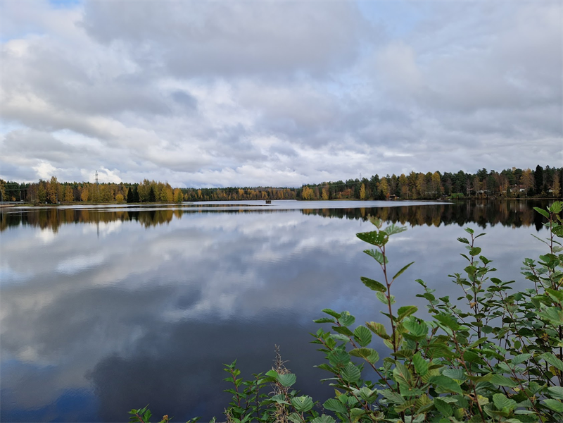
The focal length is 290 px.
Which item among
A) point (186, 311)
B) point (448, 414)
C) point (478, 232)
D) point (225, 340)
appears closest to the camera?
point (448, 414)

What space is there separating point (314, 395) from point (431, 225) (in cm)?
2985

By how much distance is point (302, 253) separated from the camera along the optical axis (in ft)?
63.9

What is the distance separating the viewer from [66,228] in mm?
34062

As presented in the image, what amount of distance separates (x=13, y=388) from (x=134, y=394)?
2.73m

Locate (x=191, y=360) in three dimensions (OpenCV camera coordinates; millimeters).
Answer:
(-2234, 3676, 7234)

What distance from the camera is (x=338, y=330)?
1.62 m

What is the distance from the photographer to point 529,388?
179 cm

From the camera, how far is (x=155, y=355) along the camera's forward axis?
24.8 feet

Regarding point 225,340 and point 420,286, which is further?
point 420,286

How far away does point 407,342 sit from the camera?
157 cm

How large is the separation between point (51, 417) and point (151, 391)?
1.76 m

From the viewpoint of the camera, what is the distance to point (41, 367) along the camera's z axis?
23.5 feet

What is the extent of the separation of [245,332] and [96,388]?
12.2 feet

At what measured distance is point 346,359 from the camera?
178 centimetres

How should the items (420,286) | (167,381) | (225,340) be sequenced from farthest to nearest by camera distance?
(420,286), (225,340), (167,381)

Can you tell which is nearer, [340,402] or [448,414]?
[448,414]

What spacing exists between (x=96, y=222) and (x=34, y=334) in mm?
35079

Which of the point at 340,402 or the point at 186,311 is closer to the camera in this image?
the point at 340,402

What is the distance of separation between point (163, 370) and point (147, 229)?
27966 mm

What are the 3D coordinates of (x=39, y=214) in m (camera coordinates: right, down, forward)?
(-47.51, 0.62, 57.56)

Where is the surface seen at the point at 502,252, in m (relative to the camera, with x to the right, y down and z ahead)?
(13.25, 2.47, 17.59)

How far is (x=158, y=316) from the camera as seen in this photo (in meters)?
9.94
